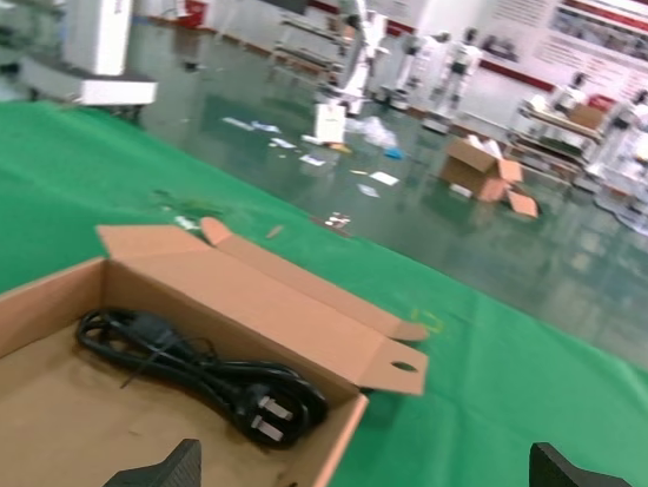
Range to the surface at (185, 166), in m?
0.749 m.
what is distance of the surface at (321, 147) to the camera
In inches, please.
158.9 in.
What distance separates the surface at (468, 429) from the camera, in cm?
41.0 cm.
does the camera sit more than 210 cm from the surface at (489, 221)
Yes.
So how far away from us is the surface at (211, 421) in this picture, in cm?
33.4 cm.
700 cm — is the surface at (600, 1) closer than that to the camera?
Yes.
